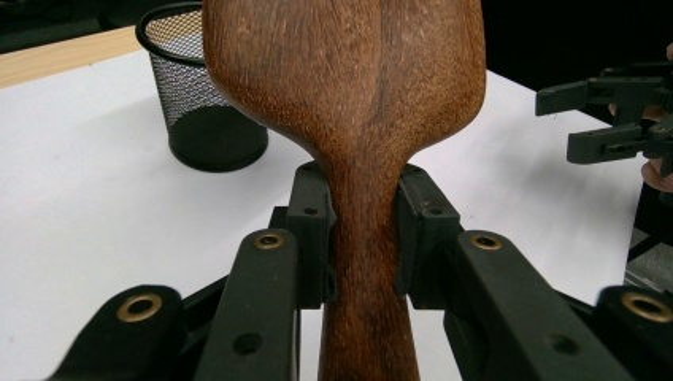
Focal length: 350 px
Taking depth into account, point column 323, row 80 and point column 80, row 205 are 0.236 m apart.
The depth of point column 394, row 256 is 0.082 m.
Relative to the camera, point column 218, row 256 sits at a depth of 0.230 m.
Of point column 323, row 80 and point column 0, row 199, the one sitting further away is point column 0, row 199.
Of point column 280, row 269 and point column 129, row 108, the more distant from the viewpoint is point column 129, row 108.
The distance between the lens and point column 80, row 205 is 0.237 m.
